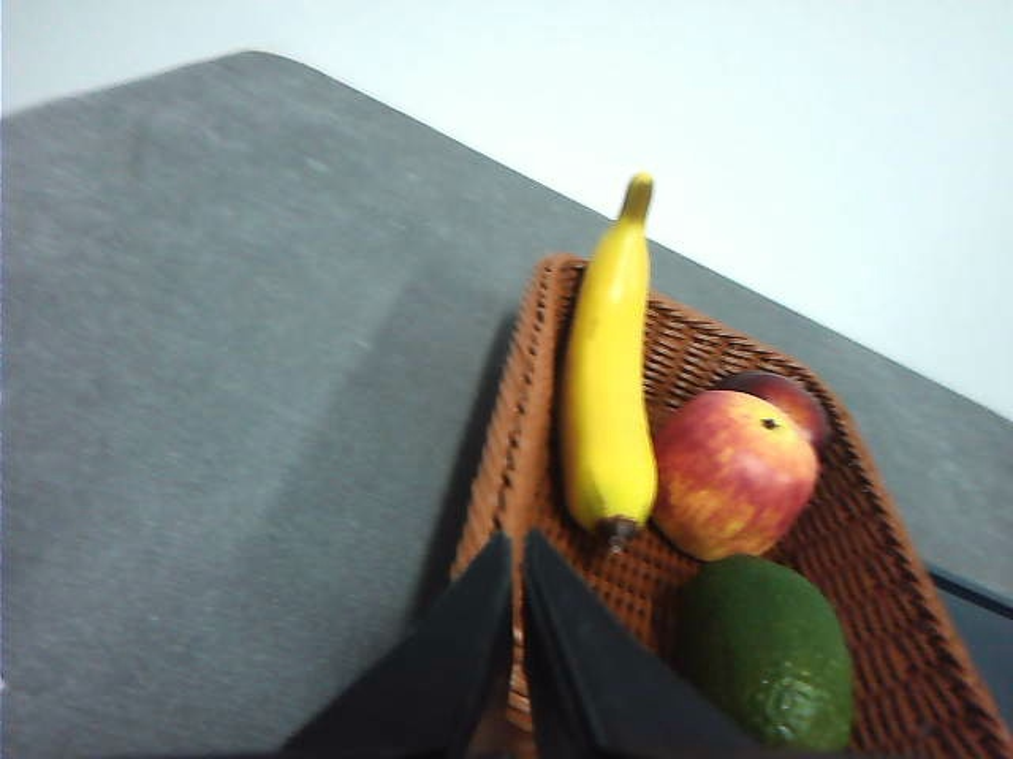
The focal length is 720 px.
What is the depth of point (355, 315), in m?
0.38
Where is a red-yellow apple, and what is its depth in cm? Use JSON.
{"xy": [732, 472], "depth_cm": 29.7}
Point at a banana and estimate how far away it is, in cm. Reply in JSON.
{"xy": [610, 381], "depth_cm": 33.1}
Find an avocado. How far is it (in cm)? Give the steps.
Position in the image: (771, 652)
Edges: (675, 643), (850, 659)
Size in the image = sqrt((850 - 675)^2 + (659 - 643)^2) = 176 px
Actual size ≈ 5.7 cm
Distance = focal length * actual size / size in the image = 720 * 5.7 / 176 = 23.3 cm
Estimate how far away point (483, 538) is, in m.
0.21
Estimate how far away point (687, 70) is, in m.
0.68
